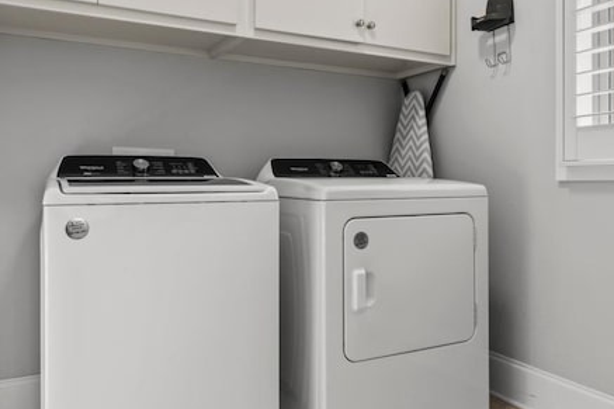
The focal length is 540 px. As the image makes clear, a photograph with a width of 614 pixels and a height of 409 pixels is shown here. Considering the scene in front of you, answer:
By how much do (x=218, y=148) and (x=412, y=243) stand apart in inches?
35.5

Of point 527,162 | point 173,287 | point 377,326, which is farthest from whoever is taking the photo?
point 527,162

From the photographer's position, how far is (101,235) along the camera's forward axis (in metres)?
1.36

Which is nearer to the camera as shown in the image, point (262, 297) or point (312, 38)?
point (262, 297)

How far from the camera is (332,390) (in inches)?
64.9

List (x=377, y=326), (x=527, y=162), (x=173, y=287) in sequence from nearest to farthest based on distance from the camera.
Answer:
(x=173, y=287)
(x=377, y=326)
(x=527, y=162)

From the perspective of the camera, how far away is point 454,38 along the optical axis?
230 cm

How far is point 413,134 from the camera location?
2.41m

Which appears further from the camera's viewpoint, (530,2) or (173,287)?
(530,2)

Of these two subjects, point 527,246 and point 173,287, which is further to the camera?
point 527,246

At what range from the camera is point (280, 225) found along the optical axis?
73.6 inches

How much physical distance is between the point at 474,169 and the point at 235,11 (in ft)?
3.75

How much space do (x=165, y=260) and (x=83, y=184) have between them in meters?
0.31

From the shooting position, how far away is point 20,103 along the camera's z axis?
1.88 m

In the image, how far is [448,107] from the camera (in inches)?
93.5

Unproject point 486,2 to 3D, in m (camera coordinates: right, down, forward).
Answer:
(0.71, -0.80, 2.15)

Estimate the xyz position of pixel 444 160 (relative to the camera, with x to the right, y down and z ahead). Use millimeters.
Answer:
(610, -193, 2409)

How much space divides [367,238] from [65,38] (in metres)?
1.29

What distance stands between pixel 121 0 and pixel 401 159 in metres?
1.36

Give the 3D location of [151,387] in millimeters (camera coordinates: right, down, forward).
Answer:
(-409, 479, 1433)

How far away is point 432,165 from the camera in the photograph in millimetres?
2392

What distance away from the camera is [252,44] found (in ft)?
6.62

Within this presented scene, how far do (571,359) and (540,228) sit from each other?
1.50ft
